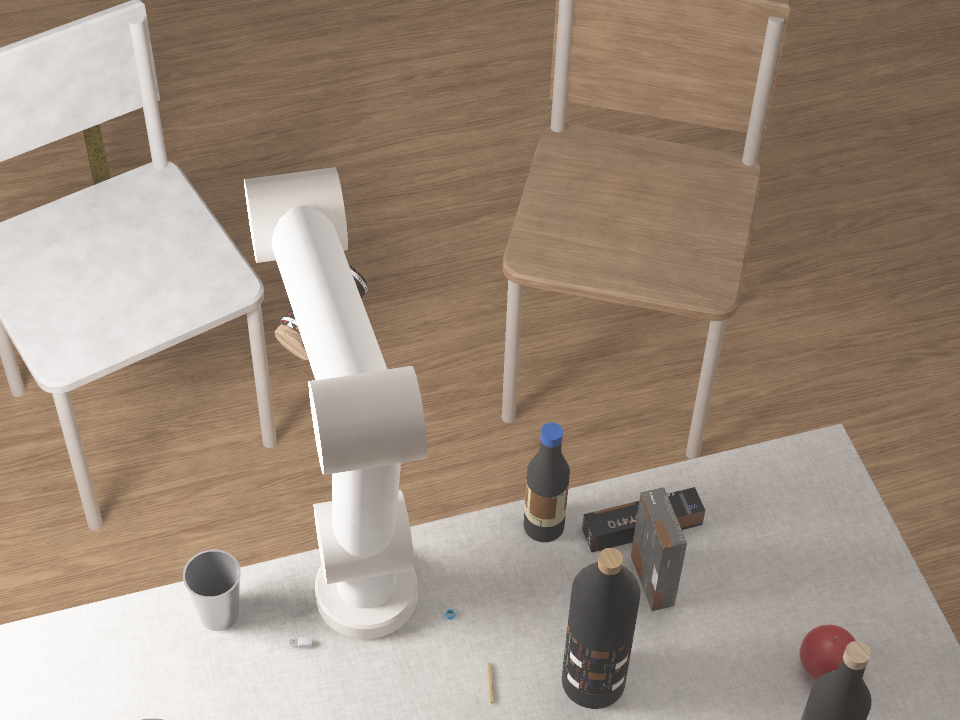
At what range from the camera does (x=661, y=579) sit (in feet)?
8.09

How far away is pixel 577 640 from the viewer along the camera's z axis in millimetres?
2319

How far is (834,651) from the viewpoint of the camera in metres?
2.41

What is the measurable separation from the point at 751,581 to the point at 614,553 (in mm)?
416

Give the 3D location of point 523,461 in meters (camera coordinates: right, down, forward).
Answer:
(0.087, 0.203, 3.582)

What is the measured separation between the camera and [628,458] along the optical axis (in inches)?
141.39

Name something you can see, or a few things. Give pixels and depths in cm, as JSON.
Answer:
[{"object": "bottle", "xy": [547, 487], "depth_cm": 249.2}]

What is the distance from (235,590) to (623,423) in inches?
54.32

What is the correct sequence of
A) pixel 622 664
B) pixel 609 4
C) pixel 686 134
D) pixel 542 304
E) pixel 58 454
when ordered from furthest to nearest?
pixel 686 134 → pixel 542 304 → pixel 58 454 → pixel 609 4 → pixel 622 664

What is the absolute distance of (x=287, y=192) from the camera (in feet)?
7.46

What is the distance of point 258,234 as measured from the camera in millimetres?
2267

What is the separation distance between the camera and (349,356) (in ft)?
6.78

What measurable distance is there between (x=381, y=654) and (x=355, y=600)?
8.4 centimetres

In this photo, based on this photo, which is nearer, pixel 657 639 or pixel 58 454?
pixel 657 639

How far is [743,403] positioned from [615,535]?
117.7 centimetres

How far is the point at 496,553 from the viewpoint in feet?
8.48

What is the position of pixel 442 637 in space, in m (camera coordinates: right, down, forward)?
(-0.052, 0.387, 2.498)

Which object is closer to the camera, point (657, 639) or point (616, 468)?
point (657, 639)
